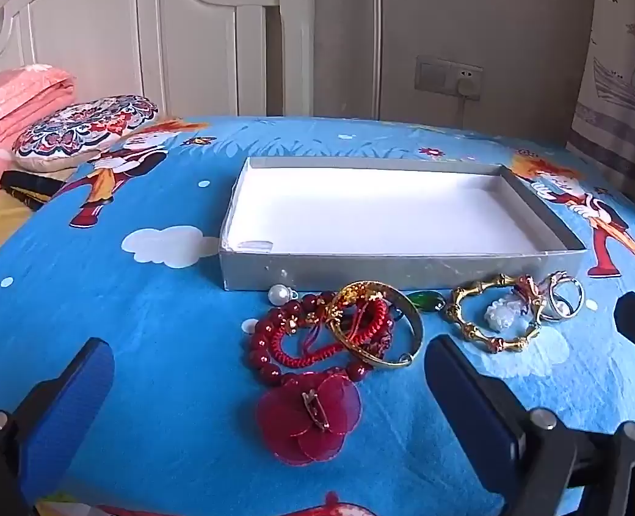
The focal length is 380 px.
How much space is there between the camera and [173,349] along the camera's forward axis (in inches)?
8.14

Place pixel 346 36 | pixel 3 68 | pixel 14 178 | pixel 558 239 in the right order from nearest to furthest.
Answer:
pixel 558 239, pixel 14 178, pixel 346 36, pixel 3 68

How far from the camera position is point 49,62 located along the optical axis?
0.961m

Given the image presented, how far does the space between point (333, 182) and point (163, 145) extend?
0.855ft

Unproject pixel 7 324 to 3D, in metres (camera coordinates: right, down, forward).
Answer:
(-0.219, 0.053, 0.199)

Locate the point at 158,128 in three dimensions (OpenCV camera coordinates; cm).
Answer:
(-24.9, -20.5, 53.4)

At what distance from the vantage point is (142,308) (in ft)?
0.760

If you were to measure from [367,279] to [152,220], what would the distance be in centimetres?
20.7

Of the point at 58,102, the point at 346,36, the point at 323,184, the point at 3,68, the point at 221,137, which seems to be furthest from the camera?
the point at 3,68

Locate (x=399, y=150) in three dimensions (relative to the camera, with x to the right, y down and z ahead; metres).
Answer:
(0.117, -0.147, 0.501)

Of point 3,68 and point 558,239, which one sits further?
point 3,68

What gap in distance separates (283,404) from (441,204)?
27.2 cm

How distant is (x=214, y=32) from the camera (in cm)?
83.8

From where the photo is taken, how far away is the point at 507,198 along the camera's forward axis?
37.9 centimetres

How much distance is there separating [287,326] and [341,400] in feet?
0.223

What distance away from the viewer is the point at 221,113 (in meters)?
0.966

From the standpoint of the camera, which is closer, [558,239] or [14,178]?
[558,239]

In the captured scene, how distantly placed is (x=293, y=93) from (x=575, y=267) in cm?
79.4

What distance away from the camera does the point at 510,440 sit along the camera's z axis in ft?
0.214

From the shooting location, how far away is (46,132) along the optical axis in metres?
0.618

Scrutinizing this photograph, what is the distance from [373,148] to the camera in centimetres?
49.9

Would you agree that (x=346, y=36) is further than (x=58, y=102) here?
No

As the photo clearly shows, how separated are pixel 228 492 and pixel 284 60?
908mm
